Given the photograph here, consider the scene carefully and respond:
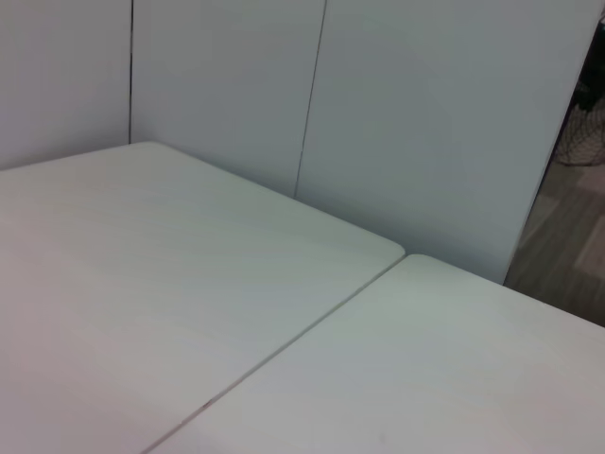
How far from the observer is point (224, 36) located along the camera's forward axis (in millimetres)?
1023

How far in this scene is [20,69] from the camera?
0.931m

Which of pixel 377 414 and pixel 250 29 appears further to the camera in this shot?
pixel 250 29

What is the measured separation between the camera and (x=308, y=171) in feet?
3.396

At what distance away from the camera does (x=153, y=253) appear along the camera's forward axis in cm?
77.7

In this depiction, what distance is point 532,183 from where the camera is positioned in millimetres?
881

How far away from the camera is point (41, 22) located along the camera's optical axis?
0.945 meters

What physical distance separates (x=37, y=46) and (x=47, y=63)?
0.034 metres

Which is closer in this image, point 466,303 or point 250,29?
point 466,303

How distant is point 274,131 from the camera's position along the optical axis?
1040 millimetres

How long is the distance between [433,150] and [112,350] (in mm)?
579

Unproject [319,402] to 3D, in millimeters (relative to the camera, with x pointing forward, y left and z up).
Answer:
(572, -24, -171)

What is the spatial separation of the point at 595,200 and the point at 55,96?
306.8 cm

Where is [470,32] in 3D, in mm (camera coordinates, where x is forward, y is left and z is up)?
(837, -251, 284)

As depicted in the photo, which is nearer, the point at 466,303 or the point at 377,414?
the point at 377,414

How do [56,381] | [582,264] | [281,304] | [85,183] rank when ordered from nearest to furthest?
[56,381] < [281,304] < [85,183] < [582,264]

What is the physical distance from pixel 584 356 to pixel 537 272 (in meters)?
1.753

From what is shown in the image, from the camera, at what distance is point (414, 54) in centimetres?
88.1

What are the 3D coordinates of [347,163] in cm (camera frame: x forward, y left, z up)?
(99.3, -8.8, 11.5)

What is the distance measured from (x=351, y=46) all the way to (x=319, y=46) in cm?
5.5

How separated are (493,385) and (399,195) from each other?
40.7 centimetres

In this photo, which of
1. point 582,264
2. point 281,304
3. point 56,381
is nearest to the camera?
point 56,381

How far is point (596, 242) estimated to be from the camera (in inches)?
107.44
